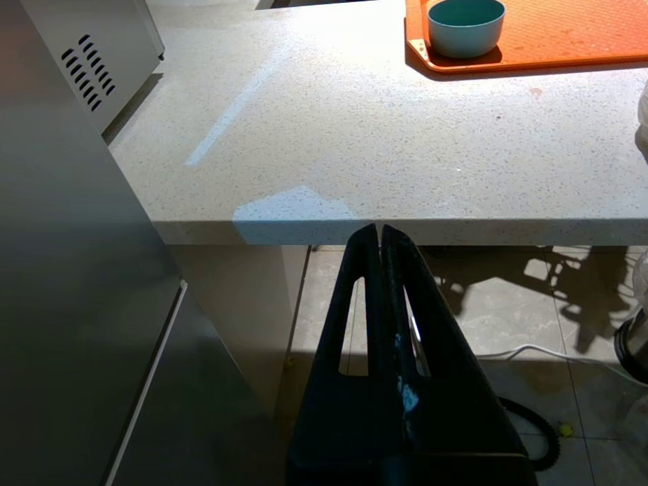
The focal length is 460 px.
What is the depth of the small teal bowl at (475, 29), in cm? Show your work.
Real span ≈ 9.9 cm
Edges: (429, 29), (501, 29)
Span in the image = 501 - 429 = 72 px
Distance from the camera = focal length · real span / span in the image = 460 · 9.9 / 72 = 63.2 cm
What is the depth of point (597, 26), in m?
0.685
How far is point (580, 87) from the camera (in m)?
0.584
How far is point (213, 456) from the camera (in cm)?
55.6
